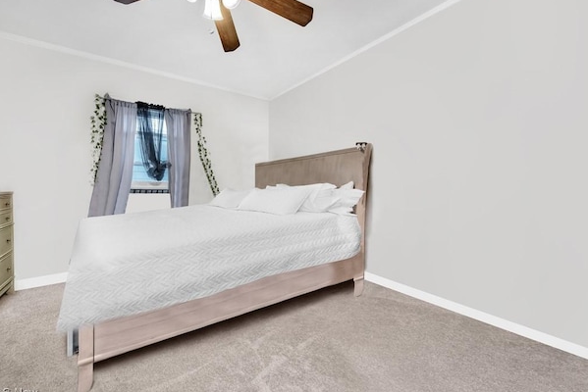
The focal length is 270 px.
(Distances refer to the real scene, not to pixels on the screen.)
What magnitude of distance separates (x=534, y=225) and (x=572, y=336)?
63 centimetres

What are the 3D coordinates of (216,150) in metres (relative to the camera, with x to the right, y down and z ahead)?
(-1.05, -0.62, 3.67)

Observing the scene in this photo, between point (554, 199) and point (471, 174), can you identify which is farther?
point (471, 174)

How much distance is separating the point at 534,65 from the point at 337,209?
62.8 inches

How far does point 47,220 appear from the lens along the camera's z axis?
265 cm

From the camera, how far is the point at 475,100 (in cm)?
186

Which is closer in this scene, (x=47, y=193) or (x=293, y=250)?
(x=293, y=250)

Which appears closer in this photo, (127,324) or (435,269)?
(127,324)

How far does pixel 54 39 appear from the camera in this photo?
253 cm

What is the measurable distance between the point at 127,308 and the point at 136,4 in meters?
2.14

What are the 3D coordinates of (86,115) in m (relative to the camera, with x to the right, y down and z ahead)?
(-2.13, -0.83, 2.81)

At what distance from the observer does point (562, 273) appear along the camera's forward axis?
4.97 ft

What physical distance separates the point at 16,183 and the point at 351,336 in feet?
10.4

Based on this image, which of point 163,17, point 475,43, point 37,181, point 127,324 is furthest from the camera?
point 37,181

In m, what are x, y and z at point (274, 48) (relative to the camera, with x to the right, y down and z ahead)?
(-0.19, -1.46, 2.67)

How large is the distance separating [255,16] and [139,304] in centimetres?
220

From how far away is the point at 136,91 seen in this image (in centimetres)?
308

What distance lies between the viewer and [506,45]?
1715 mm

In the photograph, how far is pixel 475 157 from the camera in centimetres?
187

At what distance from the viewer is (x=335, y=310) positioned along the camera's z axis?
6.60ft

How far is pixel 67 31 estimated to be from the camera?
2.40 m

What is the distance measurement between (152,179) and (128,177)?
285 millimetres

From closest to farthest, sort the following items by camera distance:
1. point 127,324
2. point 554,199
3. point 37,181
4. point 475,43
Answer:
point 127,324, point 554,199, point 475,43, point 37,181
